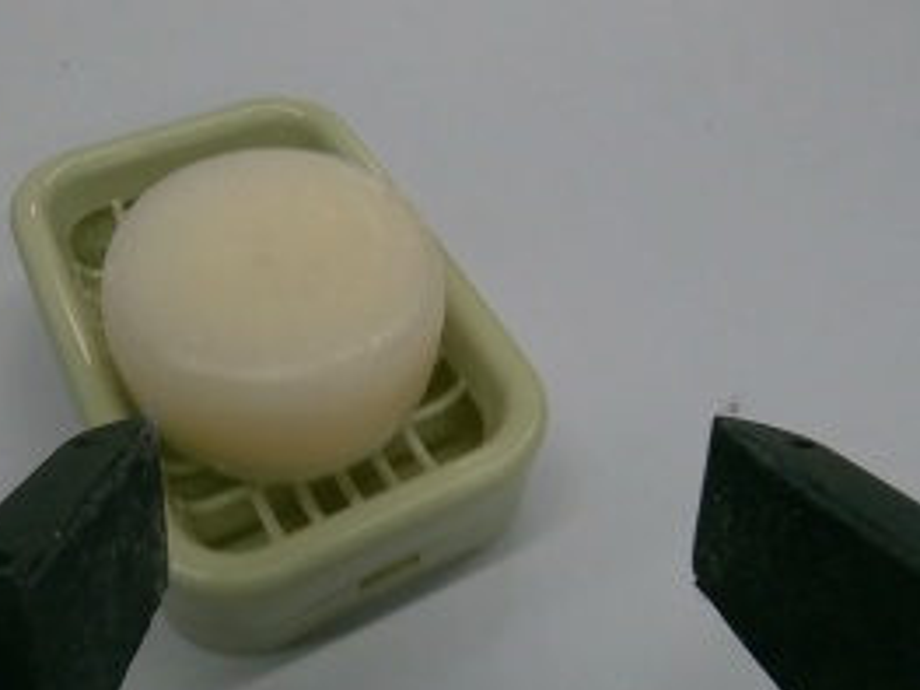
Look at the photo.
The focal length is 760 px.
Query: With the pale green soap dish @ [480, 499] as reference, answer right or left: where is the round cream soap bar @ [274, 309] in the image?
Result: left
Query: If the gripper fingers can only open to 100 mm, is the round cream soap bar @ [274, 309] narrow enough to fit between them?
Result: yes
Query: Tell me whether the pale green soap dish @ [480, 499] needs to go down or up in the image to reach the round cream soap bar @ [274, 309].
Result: up
